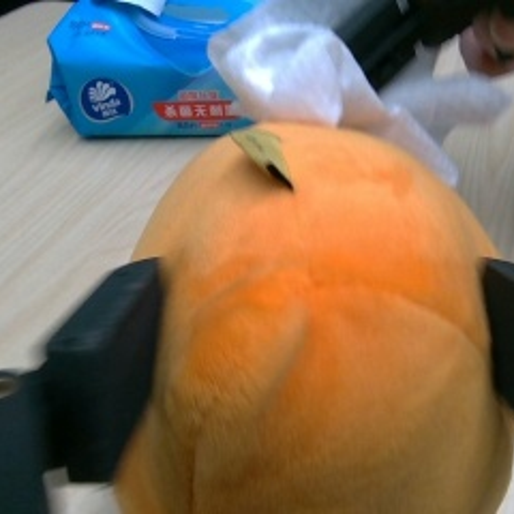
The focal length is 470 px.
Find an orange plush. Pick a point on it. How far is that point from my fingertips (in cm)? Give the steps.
Where the fingertips would meet: pixel (317, 288), depth ≈ 11.4 cm
Orange plush: pixel (326, 410), depth ≈ 7.3 cm
Forward = object depth − fingertip depth = 7.3 − 11.4 = -4.1 cm
Right of the fingertips ≈ -0.2 cm
Down from the fingertips ≈ 1.7 cm
Straight-line distance = √(forward² + right² + down²) = √((-4.1)² + (-0.2)² + 1.7²) = 4.4 cm
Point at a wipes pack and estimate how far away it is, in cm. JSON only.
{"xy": [138, 86], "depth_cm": 28.9}
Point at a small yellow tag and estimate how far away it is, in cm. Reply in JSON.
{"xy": [258, 142], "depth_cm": 9.2}
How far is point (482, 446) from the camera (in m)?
0.081
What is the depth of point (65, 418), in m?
0.065
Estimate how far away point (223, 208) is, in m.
0.089
